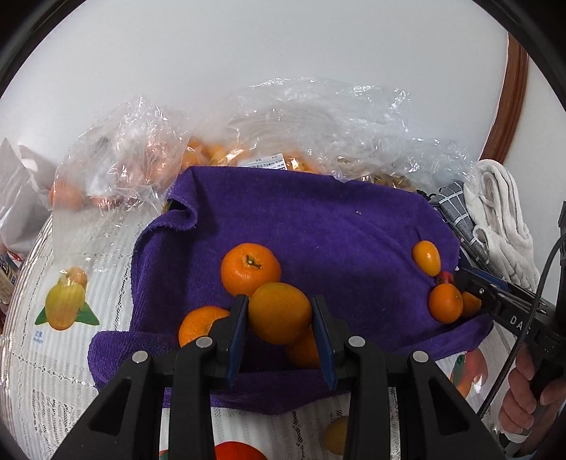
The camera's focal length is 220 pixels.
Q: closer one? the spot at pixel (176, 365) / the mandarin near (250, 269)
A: the spot at pixel (176, 365)
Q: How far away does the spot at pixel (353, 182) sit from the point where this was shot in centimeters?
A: approximately 24.9 centimetres
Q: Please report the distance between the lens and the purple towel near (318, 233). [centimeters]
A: approximately 22.0 centimetres
